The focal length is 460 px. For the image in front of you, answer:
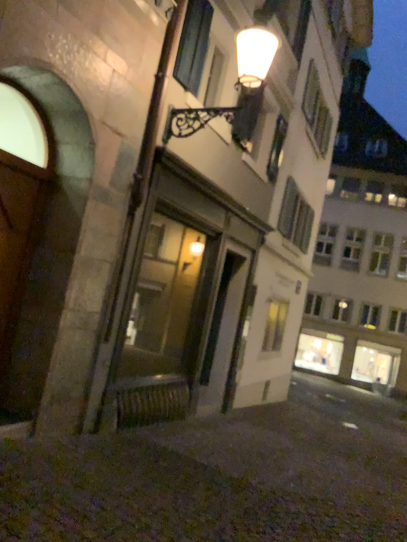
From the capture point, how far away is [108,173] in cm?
453

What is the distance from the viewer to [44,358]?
13.8 ft

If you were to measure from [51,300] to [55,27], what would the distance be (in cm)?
234

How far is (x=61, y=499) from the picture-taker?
3025mm

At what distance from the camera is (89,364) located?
4652 mm

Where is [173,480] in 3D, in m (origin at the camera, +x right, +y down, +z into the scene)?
(-0.25, 1.87, 3.95)

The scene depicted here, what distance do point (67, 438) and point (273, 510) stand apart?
1.95 m

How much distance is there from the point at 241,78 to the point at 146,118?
1.10 metres

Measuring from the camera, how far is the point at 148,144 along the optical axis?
4.91m

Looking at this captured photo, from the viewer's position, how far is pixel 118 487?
11.5 ft

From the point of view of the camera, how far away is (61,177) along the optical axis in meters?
4.42

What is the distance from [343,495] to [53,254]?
378 cm

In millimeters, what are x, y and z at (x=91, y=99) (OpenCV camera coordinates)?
(-1017, -1511, 4152)

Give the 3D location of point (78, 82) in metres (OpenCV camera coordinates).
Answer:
(-1.08, -1.59, 3.96)

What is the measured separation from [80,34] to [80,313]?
251 centimetres

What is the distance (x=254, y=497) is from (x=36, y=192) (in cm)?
347

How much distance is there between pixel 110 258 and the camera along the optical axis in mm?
4727

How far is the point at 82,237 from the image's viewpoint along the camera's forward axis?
4.32 m
